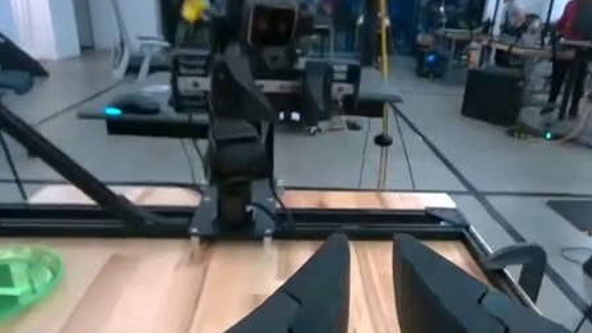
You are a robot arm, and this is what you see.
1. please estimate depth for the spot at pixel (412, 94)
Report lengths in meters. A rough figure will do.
about 5.23 meters
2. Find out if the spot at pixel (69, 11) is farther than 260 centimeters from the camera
yep
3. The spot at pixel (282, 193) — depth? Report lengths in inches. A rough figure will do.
about 30 inches
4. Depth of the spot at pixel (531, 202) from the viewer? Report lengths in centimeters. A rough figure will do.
about 266 centimeters
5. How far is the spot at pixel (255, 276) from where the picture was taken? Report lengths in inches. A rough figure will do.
about 22 inches
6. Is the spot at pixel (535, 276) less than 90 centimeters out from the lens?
yep
